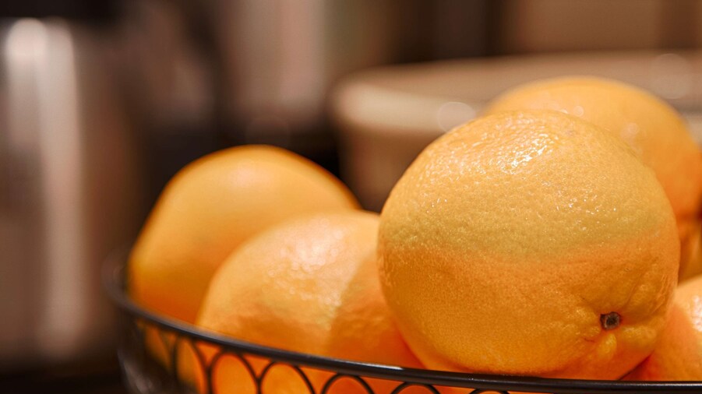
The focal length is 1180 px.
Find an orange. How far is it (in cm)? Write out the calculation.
Location: (530, 251)
Opposite edges: (380, 232), (677, 267)
Apparent size = √((677 − 380)² + (267 − 232)²) = 299 px
Real size ≈ 7.9 cm
Depth = focal length × real size / apparent size = 1180 × 7.9 / 299 = 31.2 cm
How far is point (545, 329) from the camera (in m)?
0.31
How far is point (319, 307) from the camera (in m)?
0.35
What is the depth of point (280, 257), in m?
0.37
